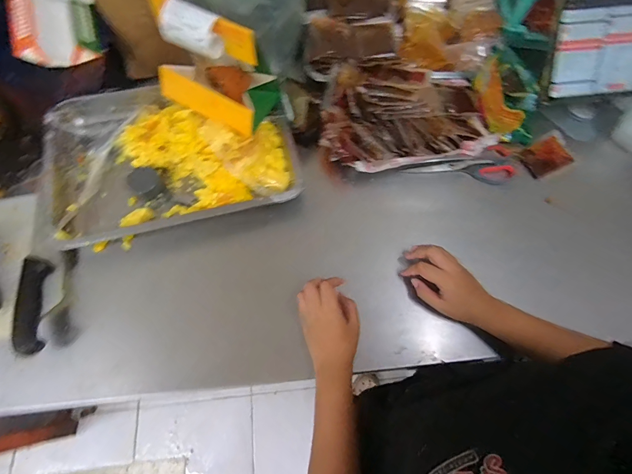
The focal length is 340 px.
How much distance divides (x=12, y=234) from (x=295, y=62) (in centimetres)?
57.2

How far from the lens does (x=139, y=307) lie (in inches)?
21.37

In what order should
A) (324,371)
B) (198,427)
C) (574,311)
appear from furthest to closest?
1. (198,427)
2. (574,311)
3. (324,371)

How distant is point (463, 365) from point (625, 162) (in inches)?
20.06

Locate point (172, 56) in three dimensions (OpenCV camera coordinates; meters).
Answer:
(-0.255, -0.321, 0.605)

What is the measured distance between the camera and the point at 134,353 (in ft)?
1.68

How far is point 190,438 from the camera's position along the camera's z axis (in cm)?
119.7

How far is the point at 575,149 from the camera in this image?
636mm

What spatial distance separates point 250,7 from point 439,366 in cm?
62.1

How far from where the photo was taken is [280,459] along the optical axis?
1.20 metres

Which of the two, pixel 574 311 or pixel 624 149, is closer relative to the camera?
pixel 574 311

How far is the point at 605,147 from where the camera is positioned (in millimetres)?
644

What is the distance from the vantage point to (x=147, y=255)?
571mm

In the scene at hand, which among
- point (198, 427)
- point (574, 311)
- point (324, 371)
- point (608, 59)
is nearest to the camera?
point (324, 371)

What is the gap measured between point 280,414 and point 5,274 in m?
0.98

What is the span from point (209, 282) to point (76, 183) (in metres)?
0.28

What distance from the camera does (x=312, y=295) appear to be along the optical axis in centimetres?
46.2

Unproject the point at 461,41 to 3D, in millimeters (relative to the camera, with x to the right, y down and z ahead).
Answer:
(292, -394, 685)

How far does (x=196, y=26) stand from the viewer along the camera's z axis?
1.544 feet

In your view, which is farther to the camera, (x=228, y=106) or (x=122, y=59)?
(x=122, y=59)

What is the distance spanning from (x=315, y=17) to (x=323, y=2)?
76mm

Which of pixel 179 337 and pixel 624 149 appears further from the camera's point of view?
pixel 624 149

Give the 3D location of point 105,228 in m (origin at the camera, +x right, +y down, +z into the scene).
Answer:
(-0.344, -0.014, 0.555)
